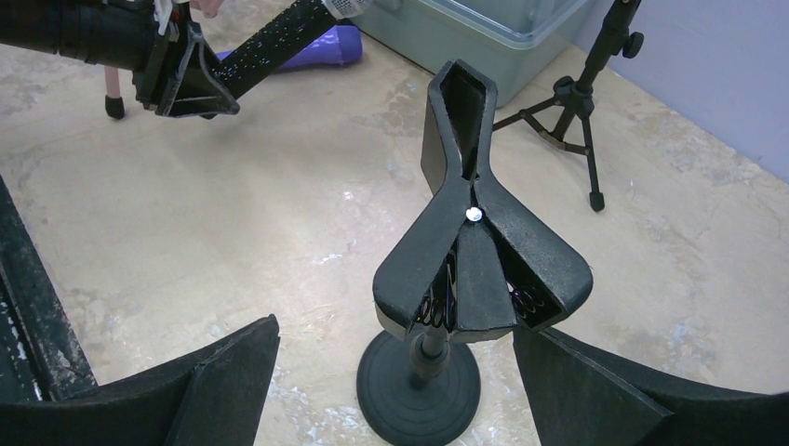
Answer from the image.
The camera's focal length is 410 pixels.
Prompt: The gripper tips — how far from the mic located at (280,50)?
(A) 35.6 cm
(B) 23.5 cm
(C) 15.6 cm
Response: (A) 35.6 cm

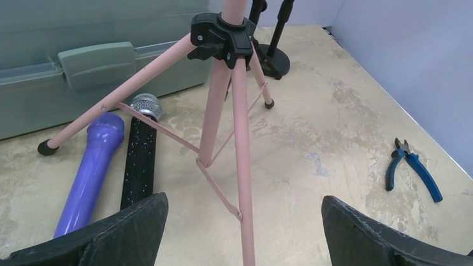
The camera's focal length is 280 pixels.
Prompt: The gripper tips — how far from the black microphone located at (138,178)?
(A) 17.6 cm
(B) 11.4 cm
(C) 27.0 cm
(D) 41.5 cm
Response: (C) 27.0 cm

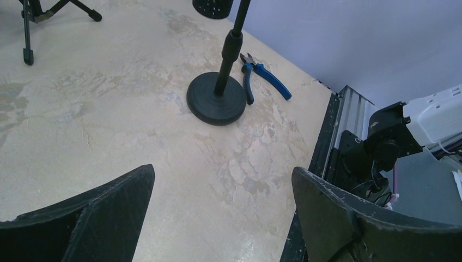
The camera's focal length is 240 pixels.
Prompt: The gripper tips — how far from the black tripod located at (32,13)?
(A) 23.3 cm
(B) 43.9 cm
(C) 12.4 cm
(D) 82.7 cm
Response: (B) 43.9 cm

